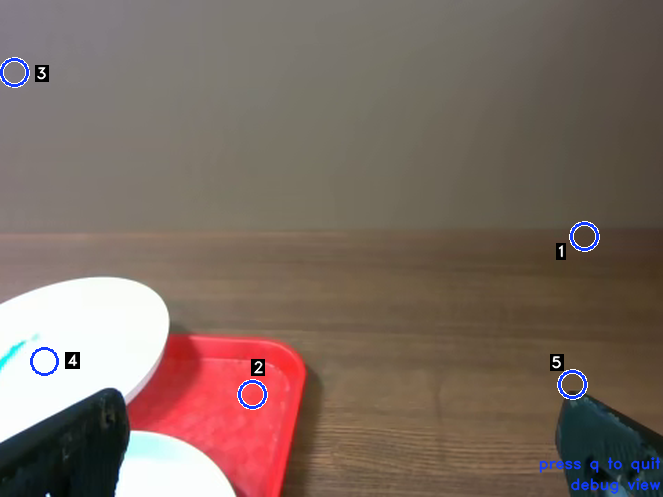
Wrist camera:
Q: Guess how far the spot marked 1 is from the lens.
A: 58.7 centimeters.
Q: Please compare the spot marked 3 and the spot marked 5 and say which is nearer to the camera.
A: The spot marked 5.
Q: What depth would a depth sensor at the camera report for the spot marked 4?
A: 38.6 centimeters.
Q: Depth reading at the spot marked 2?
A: 34.7 centimeters.
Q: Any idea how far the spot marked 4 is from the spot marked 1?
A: 62.7 centimeters.
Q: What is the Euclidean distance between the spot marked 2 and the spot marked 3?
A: 51.1 centimeters.
